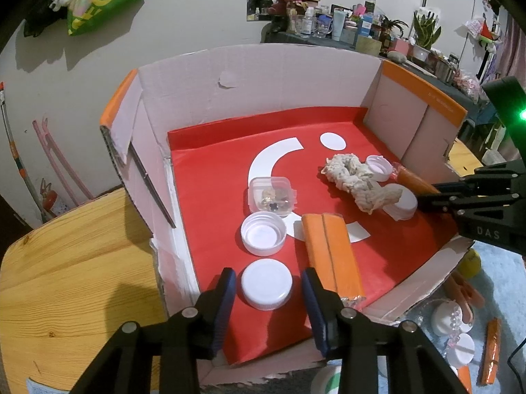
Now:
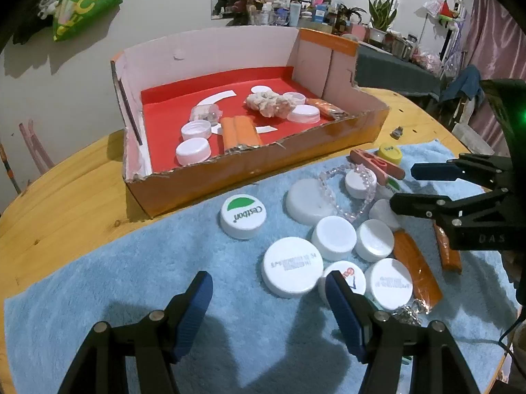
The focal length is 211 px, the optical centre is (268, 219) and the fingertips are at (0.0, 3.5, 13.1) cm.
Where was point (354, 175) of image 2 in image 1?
[445, 314]
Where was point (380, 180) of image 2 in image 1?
[465, 317]
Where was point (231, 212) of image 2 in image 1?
out of view
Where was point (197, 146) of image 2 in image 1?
[277, 290]
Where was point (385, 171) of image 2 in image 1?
[470, 303]
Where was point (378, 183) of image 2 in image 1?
[462, 323]
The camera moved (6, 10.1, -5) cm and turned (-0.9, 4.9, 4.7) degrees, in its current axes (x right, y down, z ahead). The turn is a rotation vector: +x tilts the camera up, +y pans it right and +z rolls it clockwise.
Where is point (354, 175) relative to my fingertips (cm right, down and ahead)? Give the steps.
Match in image 1: (445, 314)
Lens distortion: too large to triangulate
Estimated depth ≈ 17.4 cm
Right of the camera ≈ 7.6 cm
Down from the camera ≈ -3.9 cm
Offset = (right, down, depth) - fingertips = (7.6, -3.9, 17.4) - (0.0, 3.5, 13.1) = (7.6, -7.4, 4.3) cm
Between the fingers? no
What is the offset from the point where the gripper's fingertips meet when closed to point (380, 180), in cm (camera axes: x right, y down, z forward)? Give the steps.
Match in image 1: (465, 317)
Lens distortion: too large to triangulate
Estimated depth ≈ 16.8 cm
Right of the camera ≈ 10.1 cm
Down from the camera ≈ -3.5 cm
Offset = (right, down, depth) - fingertips = (10.1, -3.5, 16.8) - (0.0, 3.5, 13.1) = (10.1, -7.0, 3.7) cm
Between the fingers? no
